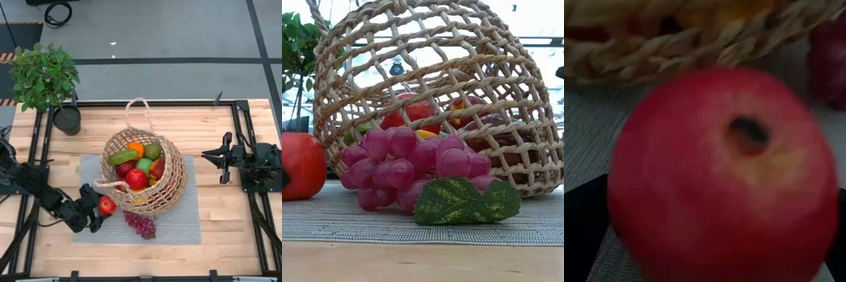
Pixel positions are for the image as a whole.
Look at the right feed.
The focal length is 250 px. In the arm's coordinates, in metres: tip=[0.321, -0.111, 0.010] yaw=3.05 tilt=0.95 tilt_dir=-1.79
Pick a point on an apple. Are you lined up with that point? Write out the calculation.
Apple: at (723, 176)
Where the gripper would land if it went straight down: (709, 187)
Offset right in the image ≈ -0.008 m (measured in the arm's xy plane; from this camera angle, the point appears right of the landing spot)
Offset up in the image ≈ -0.017 m (measured in the arm's xy plane; from this camera angle, the point appears above the landing spot)
Image right, in the arm's axes = (cos(yaw), sin(yaw)) = (cos(3.05), sin(3.05)) = (-0.996, 0.091)
Image up, in the arm's axes = (-sin(yaw), cos(yaw)) = (-0.091, -0.996)
Move = offset right × image right + offset up × image up = -0.008 × (-0.996, 0.091) + (-0.017) × (-0.091, -0.996) = (0.010, 0.016) m
New position = tip + move = (0.321, -0.111) + (0.010, 0.016) = (0.331, -0.095) m
Length of the move = √(0.010² + 0.016²) = 0.019 m
Lined up (within 0.02 m)? 0.019 < 0.02, so yes
